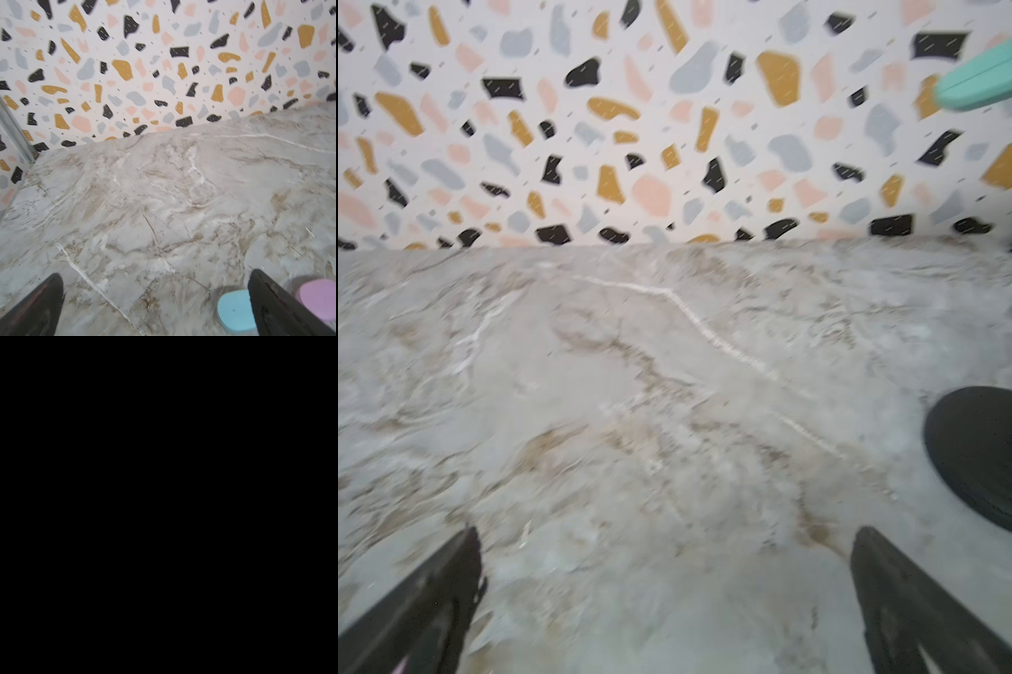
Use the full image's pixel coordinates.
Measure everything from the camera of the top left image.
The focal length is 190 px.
Input: For the pale blue case located at (235, 311), what's the left/right correction for the gripper?
Output: 0.10 m to the right.
Input: Estimate the left/right move needed to align the gripper with the pink case located at (326, 300).
Output: 0.22 m to the right.
Input: wrist view, how much up or down to line the jaws with the pale blue case located at (235, 311)?
Output: 0.16 m down.
